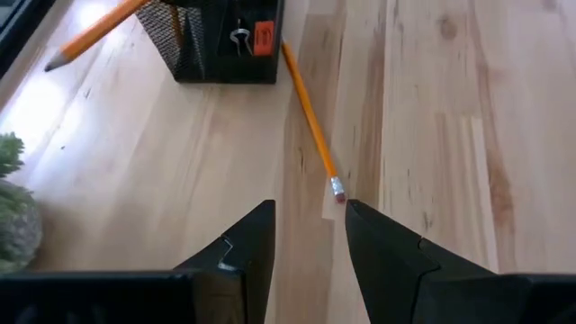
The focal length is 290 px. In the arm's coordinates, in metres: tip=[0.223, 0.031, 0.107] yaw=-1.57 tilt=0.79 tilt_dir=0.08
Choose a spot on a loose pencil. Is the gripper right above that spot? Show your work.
Loose pencil: at (311, 120)
Going straight down, the gripper lands at: (316, 259)
Gap right in the picture ≈ 0.000 m
Gap up in the picture ≈ 0.122 m
Picture right, in the arm's axes = (cos(yaw), sin(yaw)) = (cos(-1.57), sin(-1.57)) = (0.001, -1.000)
Picture up, in the arm's axes = (-sin(yaw), cos(yaw)) = (1.000, 0.001)
Move = gap right × picture right + gap up × picture up = 0.000 × (0.001, -1.000) + 0.122 × (1.000, 0.001) = (0.122, 0.000) m
Target = tip + move = (0.223, 0.031) + (0.122, 0.000) = (0.345, 0.031) m
Length of the move = √(0.122² + 0.000²) = 0.122 m
Lined up (within 0.02 m)? 0.122 ≥ 0.02, so no
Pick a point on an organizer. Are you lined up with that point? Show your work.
Organizer: at (216, 45)
Going straight down, the gripper lands at: (316, 259)
Gap right in the picture ≈ -0.087 m
Gap up in the picture ≈ 0.188 m
Picture right, in the arm's axes = (cos(yaw), sin(yaw)) = (cos(-1.57), sin(-1.57)) = (0.001, -1.000)
Picture up, in the arm's axes = (-sin(yaw), cos(yaw)) = (1.000, 0.001)
Move = gap right × picture right + gap up × picture up = -0.087 × (0.001, -1.000) + 0.188 × (1.000, 0.001) = (0.188, 0.087) m
Target = tip + move = (0.223, 0.031) + (0.188, 0.087) = (0.411, 0.118) m
Length of the move = √(0.188² + 0.087²) = 0.207 m
Lined up (within 0.02 m)? 0.207 ≥ 0.02, so no
